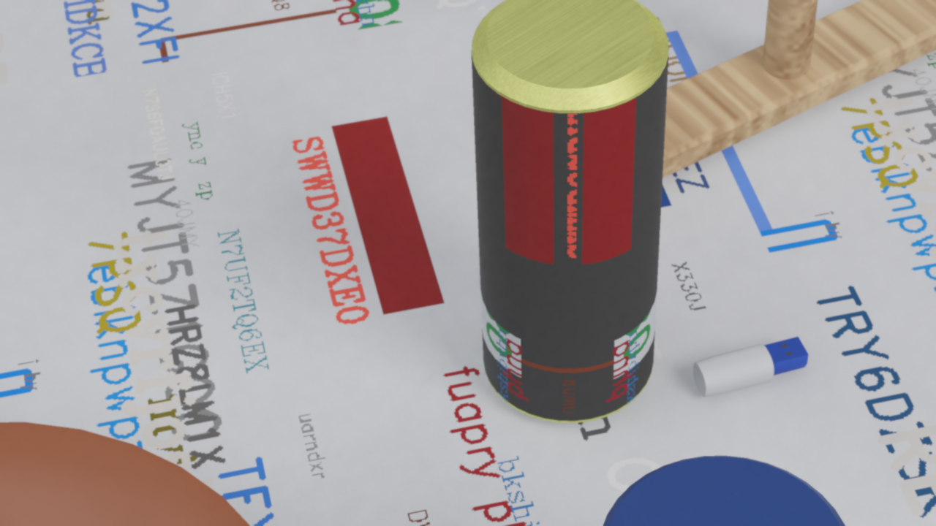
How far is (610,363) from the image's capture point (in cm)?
61.1

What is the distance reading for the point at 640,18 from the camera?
0.556 metres

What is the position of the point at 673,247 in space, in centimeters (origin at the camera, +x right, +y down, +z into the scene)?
(6.8, -0.5, 68.3)

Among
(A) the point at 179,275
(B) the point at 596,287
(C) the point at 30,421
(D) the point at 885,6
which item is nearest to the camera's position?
(B) the point at 596,287

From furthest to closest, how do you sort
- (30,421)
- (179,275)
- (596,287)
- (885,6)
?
1. (885,6)
2. (179,275)
3. (30,421)
4. (596,287)

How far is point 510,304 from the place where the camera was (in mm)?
599

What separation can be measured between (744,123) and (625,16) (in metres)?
0.163

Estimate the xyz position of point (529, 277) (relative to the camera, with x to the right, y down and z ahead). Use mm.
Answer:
(18, 4, 585)

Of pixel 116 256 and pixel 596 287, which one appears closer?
pixel 596 287

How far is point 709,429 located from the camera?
2.060 ft

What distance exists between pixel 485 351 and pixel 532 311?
1.69 inches

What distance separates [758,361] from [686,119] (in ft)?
0.366

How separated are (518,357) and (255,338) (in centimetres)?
9.6

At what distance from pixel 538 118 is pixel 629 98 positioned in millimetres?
24

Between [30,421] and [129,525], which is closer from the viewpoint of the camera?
[129,525]

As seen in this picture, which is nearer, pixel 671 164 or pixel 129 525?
pixel 129 525

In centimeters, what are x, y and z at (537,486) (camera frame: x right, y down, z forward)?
(2.1, 6.7, 61.5)

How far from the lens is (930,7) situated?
0.748 meters

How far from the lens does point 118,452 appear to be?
1.974 feet

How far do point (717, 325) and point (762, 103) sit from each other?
96 millimetres

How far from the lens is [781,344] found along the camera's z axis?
2.097 ft

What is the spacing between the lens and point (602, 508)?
0.608m

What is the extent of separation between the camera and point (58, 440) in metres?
0.606
